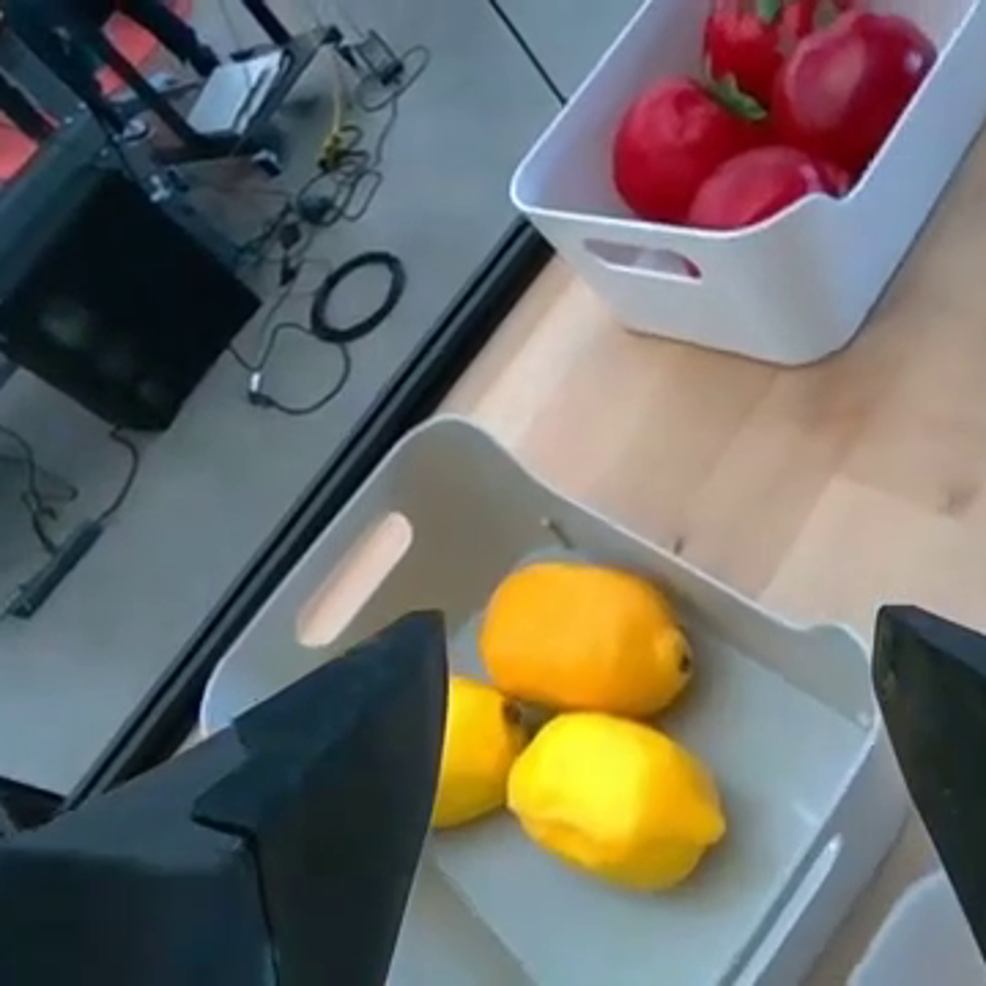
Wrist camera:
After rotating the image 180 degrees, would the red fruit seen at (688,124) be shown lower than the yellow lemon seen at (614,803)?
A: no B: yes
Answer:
B: yes
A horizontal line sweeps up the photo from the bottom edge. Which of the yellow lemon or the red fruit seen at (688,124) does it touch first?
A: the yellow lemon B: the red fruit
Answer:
A: the yellow lemon
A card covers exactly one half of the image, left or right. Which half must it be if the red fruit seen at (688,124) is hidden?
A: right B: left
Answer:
A: right
